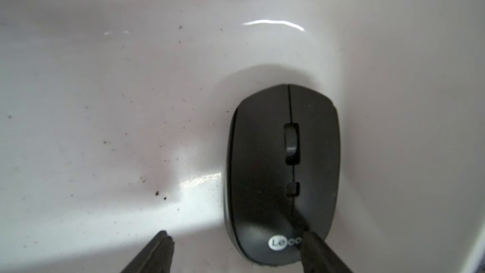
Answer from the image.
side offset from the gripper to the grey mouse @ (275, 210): Right by 0.018 m
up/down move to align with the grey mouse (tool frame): Up by 0.020 m
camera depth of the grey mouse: 0.086 m
